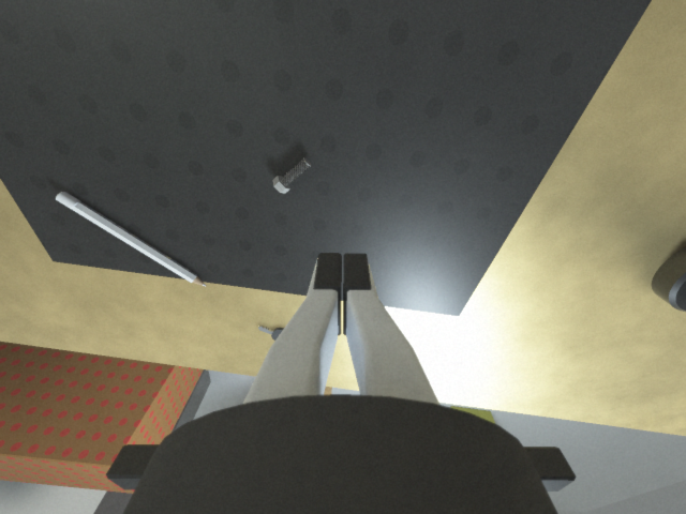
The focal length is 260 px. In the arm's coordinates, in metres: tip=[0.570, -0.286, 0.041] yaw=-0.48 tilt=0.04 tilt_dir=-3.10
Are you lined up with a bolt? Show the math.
Bolt: at (291, 176)
Where the gripper would land: (348, 181)
Offset right in the picture ≈ -0.046 m
Offset up in the picture ≈ 0.006 m
Picture right, in the arm's axes = (cos(yaw), sin(yaw)) = (cos(-0.48), sin(-0.48)) = (0.887, -0.462)
Picture up, in the arm's axes = (-sin(yaw), cos(yaw)) = (0.462, 0.887)
Move = offset right · picture right + offset up · picture up = -0.046 · (0.887, -0.462) + 0.006 · (0.462, 0.887) = (-0.038, 0.027) m
Target = tip + move = (0.570, -0.286) + (-0.038, 0.027) = (0.532, -0.259) m
Distance to move = √((-0.038)² + 0.027²) = 0.047 m
Lined up (within 0.02 m)? 0.047 ≥ 0.02, so no
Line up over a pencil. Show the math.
Pencil: at (127, 237)
Where the gripper would land: (348, 181)
Offset right in the picture ≈ -0.212 m
Offset up in the picture ≈ -0.055 m
Picture right, in the arm's axes = (cos(yaw), sin(yaw)) = (cos(-0.48), sin(-0.48)) = (0.887, -0.462)
Picture up, in the arm's axes = (-sin(yaw), cos(yaw)) = (0.462, 0.887)
Move = offset right · picture right + offset up · picture up = -0.212 · (0.887, -0.462) + (-0.055) · (0.462, 0.887) = (-0.213, 0.049) m
Target = tip + move = (0.570, -0.286) + (-0.213, 0.049) = (0.357, -0.237) m
Distance to move = √((-0.213)² + 0.049²) = 0.219 m
Lined up before the move (within 0.02 m)? 0.219 ≥ 0.02, so no
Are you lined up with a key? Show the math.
Key: at (271, 332)
Where the gripper would land: (348, 181)
Offset right in the picture ≈ -0.096 m
Offset up in the picture ≈ -0.200 m
Picture right, in the arm's axes = (cos(yaw), sin(yaw)) = (cos(-0.48), sin(-0.48)) = (0.887, -0.462)
Picture up, in the arm's axes = (-sin(yaw), cos(yaw)) = (0.462, 0.887)
Move = offset right · picture right + offset up · picture up = -0.096 · (0.887, -0.462) + (-0.200) · (0.462, 0.887) = (-0.178, -0.133) m
Target = tip + move = (0.570, -0.286) + (-0.178, -0.133) = (0.392, -0.419) m
Distance to move = √((-0.178)² + (-0.133)²) = 0.222 m
Lined up (within 0.02 m)? 0.222 ≥ 0.02, so no
